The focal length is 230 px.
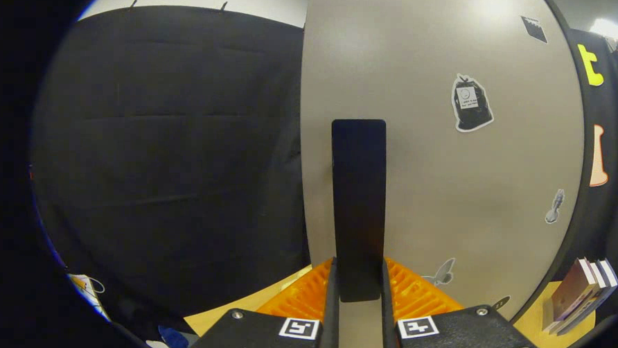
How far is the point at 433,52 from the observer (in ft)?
0.40

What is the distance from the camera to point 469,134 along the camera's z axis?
0.427ft

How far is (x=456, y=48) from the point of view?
0.12 m

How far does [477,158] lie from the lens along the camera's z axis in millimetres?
132
